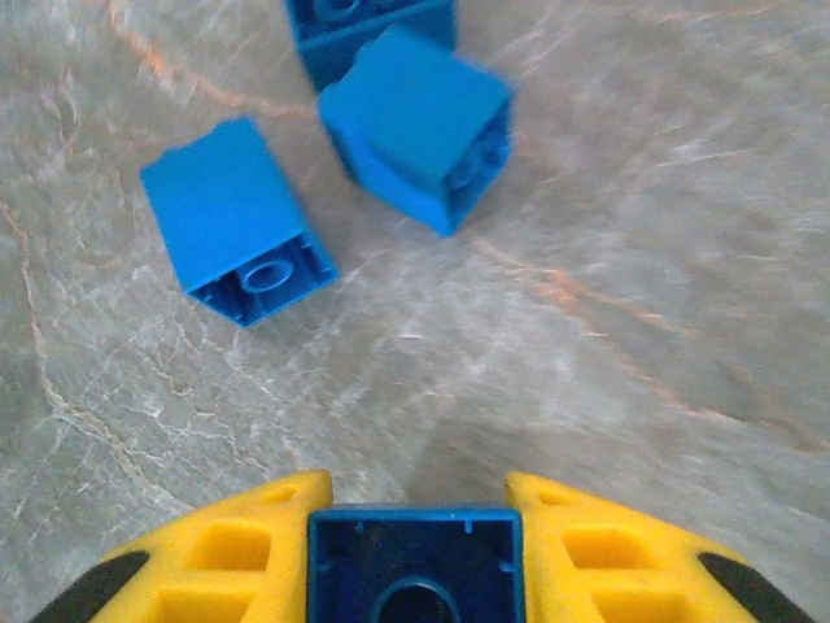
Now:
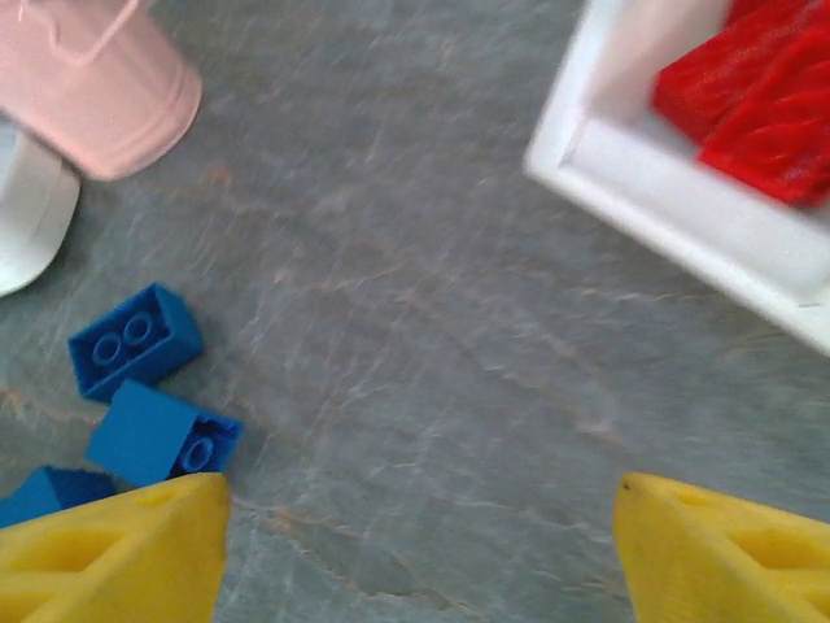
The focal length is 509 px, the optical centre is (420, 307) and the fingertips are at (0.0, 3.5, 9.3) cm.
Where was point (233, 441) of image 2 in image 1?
[494, 173]
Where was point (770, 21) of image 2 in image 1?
out of view
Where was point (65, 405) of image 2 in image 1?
[234, 84]
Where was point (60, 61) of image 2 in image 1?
out of view
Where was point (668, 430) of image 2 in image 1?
out of view
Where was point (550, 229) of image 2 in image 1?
out of view
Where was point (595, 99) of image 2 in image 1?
out of view
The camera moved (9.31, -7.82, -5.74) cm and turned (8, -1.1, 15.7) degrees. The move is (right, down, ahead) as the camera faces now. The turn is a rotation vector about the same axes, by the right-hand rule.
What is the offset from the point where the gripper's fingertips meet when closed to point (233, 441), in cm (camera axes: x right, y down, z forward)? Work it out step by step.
Same point in image 1: (494, 173)
Lens distortion: small
With the camera's turn undone = (494, 173) rotated by (-8, 1.1, -15.7) degrees = (473, 230)
Disparity in x = 473 − 233 = 240 px
Pixels from centre = 473 − 420 = 53 px
Depth = (focal length × move right − pixels from centre × move ahead) / disparity = (509 × 9.31 − 53 × (-5.74)) / 240 = (4738.79 − (-304.22)) / 240 = 5043.01 / 240 = 21.0 cm
Right of the camera = (x − centre x) × depth / focal length = (233 − 420) × 21.0 / 509 = -7.7 cm
Down from the camera = (y − centre y) × depth / focal length = (441 − 307) × 21.0 / 509 = 5.5 cm
Offset = (right, down, depth) − fingertips = (-7.7, 5.5, 21.0) − (0.0, 3.5, 9.3) = (-7.7, 2.0, 11.7) cm
Between the fingers? no
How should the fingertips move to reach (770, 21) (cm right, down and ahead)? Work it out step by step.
Same point in image 1: out of view, so can't triangulate
Estimated depth ≈ 20.0 cm
Right of the camera ≈ 14.0 cm
Down from the camera ≈ -11.4 cm
Offset = (right, down, depth) − fingertips = (14.0, -11.4, 20.0) − (0.0, 3.5, 9.3) = (14.0, -14.9, 10.7) cm
Between the fingers? no
